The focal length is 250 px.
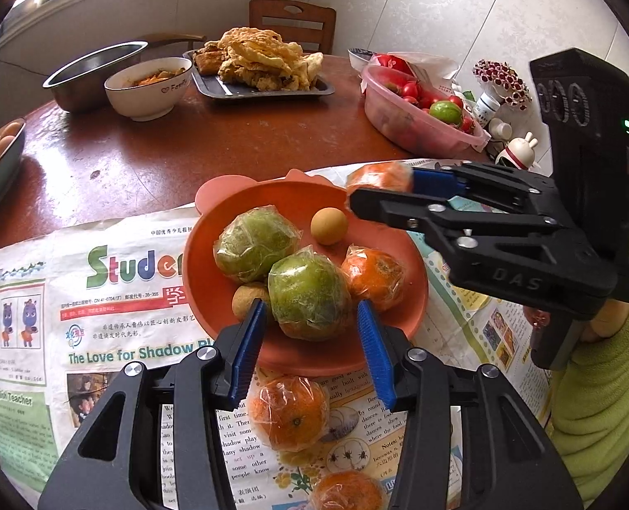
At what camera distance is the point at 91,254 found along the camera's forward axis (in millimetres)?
128

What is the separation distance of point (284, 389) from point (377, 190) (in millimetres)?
107

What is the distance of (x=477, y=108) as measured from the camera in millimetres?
415

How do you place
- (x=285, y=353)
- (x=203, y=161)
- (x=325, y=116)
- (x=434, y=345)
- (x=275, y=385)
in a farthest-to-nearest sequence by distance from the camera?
(x=325, y=116)
(x=203, y=161)
(x=434, y=345)
(x=285, y=353)
(x=275, y=385)

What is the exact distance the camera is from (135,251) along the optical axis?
142mm

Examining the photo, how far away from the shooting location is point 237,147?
0.231m

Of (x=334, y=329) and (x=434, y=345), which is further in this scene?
(x=434, y=345)

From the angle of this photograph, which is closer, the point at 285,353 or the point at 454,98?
the point at 285,353

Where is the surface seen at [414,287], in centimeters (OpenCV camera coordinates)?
(6.9, 2.3, 16.7)

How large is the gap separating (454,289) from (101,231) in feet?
0.965

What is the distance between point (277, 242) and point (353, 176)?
5.9 cm

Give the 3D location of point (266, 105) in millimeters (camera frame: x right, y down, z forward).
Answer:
(-63, -197, 291)

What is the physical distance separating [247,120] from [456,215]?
25.8cm

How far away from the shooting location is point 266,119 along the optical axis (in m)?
0.271

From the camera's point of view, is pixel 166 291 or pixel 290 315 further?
pixel 166 291

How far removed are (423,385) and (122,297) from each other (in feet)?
0.542

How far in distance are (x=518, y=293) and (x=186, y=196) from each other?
0.222 meters

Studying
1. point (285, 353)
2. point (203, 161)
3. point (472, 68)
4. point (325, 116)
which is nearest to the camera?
point (285, 353)

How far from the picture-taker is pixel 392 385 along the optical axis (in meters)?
0.070

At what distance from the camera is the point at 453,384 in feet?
0.216

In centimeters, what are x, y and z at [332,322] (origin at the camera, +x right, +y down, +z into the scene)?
(0.8, 3.1, 11.4)

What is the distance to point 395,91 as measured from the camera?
34.1 cm

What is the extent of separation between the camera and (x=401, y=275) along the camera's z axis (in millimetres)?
151
